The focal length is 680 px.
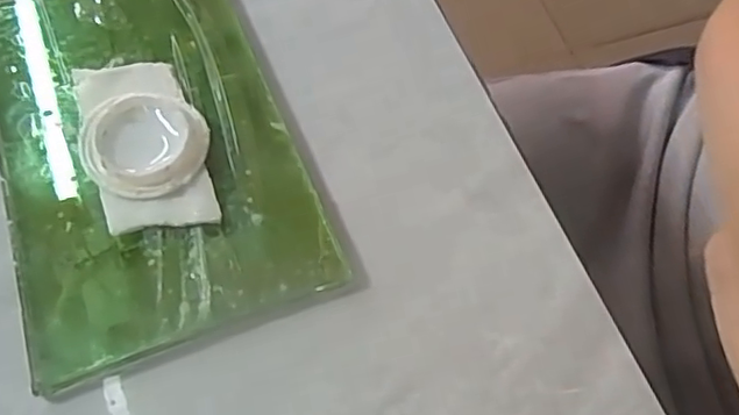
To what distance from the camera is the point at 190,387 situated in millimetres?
140

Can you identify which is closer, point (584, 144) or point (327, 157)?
point (327, 157)

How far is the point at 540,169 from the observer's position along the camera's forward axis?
13.47 inches

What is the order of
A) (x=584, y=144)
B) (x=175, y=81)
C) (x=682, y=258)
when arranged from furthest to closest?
(x=584, y=144)
(x=682, y=258)
(x=175, y=81)

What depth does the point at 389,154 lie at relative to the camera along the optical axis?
0.558 ft

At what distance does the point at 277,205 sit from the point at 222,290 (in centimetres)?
2.4

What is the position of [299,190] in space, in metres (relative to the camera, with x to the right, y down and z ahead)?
(-0.016, -0.004, 0.158)

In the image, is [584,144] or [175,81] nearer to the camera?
[175,81]

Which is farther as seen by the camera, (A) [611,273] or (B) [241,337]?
(A) [611,273]

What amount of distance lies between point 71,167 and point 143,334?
4.4 centimetres

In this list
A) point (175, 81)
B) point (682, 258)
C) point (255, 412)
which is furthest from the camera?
point (682, 258)

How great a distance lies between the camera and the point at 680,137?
0.35 m

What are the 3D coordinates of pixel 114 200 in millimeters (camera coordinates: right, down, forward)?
(-57, -2, 149)

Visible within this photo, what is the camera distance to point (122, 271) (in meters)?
0.14

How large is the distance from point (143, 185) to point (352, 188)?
48 mm

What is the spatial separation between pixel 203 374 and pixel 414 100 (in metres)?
0.09

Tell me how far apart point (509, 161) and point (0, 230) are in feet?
0.40

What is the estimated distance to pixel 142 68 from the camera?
0.17 meters

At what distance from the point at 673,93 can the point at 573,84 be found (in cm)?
5.1

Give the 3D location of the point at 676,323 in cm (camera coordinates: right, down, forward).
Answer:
(13.2, 5.0, 30.3)

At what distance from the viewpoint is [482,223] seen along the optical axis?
0.539 ft

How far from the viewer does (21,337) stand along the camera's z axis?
0.14 m

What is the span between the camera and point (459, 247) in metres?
0.16
